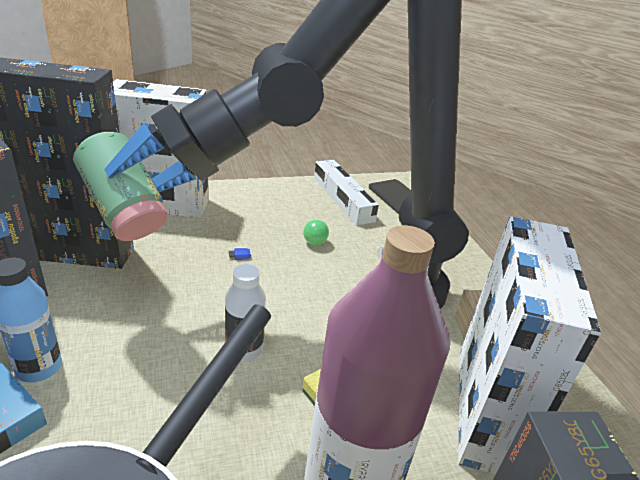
Which is the more distant of the box at pixel [346, 192] and the jar at pixel [121, 192]?

box

Say how far the box at pixel [346, 192] is from the spot at pixel [571, 443]. Measure in centimeters. No need to be exact. Leave out the unit.

61

Estimate how far the spot at pixel [366, 473] lies from the ball at pixel [316, 232] in the physical scene. Measure in centimeters. No need to be exact. Leave out the unit.

47

If I'm looking through this camera, how far away is the spot at pixel [275, 312]? Measure in centimeters. No need to be exact. Leave out the unit.

71

how far between the spot at pixel [570, 370] and the spot at pixel [465, 186]
Measure in centimeters. No need to be exact. Leave out the unit.

267

Which would the camera see as farther away: the spot at pixel [527, 248] or the ball at pixel [316, 232]?

ball at pixel [316, 232]

The spot at pixel [101, 123] or the spot at pixel [465, 186]: which one is nearer the camera?

spot at pixel [101, 123]

From this vantage point, how far off is the spot at pixel [571, 443]? Measure in centimeters. No need to be exact. Leave out the unit.

39

